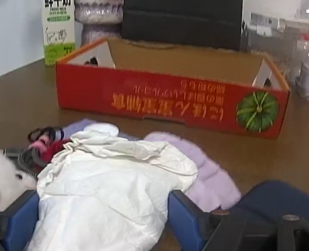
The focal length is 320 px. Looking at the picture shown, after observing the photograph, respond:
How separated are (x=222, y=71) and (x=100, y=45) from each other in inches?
9.65

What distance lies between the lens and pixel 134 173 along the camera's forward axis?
0.483 ft

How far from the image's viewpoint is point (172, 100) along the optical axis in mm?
433

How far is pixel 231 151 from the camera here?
393mm

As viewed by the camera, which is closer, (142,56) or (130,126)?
(130,126)

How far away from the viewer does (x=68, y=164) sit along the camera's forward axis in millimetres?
150

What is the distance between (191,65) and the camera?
635 millimetres

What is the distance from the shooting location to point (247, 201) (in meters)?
0.26

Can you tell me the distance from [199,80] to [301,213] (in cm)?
22.4

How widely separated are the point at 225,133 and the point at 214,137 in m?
0.02

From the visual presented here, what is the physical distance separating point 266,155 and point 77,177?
0.30 meters

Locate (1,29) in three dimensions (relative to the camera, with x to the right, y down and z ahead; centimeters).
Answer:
(-47.2, -30.3, 90.0)

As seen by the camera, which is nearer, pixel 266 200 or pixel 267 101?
pixel 266 200

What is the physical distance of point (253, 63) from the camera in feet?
2.00

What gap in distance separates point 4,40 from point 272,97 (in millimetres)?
836

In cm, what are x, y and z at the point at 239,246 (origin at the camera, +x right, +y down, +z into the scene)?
(2.3, 3.1, 7.8)

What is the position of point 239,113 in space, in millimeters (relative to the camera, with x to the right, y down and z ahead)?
(113, -15, 423)

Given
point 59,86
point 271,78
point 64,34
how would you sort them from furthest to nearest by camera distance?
point 64,34, point 271,78, point 59,86

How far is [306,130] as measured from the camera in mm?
466

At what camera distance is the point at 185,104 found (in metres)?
0.43

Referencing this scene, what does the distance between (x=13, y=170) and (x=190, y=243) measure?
190mm

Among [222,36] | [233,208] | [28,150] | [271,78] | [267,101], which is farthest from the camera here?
[222,36]

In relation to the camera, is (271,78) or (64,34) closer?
(271,78)
